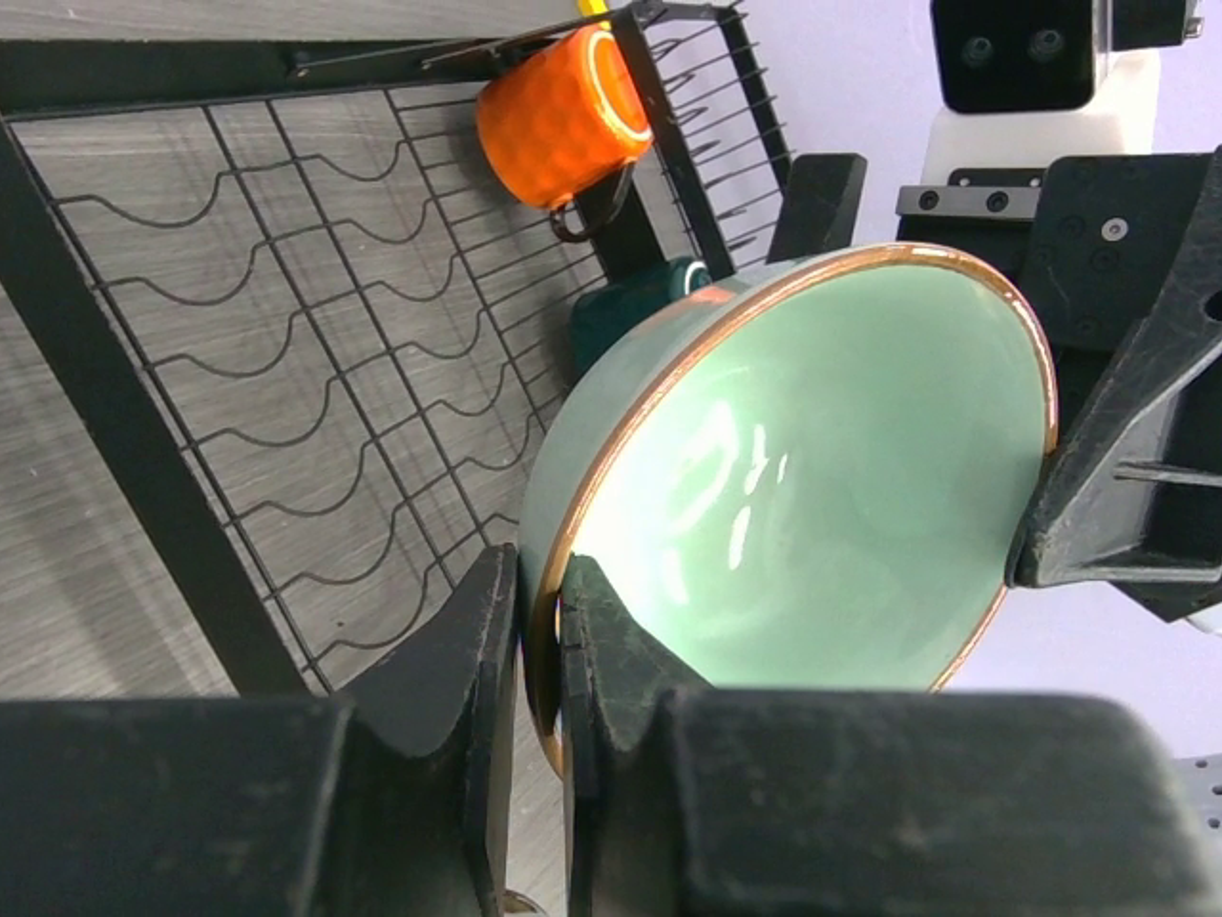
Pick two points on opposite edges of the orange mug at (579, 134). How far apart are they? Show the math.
Physical size: about 9.8 cm
Endpoints: (502, 181), (639, 100)
Apparent size = sqrt((639 - 502)^2 + (181 - 100)^2) = 159 px
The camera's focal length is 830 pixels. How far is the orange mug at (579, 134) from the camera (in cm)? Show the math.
Distance from the camera = focal length * physical size / apparent size = 830 * 9.8 / 159 = 51.2 cm
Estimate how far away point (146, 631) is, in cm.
32.9
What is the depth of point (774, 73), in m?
0.755
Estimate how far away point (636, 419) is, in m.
0.119
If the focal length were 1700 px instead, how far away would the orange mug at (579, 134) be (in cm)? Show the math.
Distance from the camera = focal length * physical size / apparent size = 1700 * 9.8 / 159 = 104.8 cm
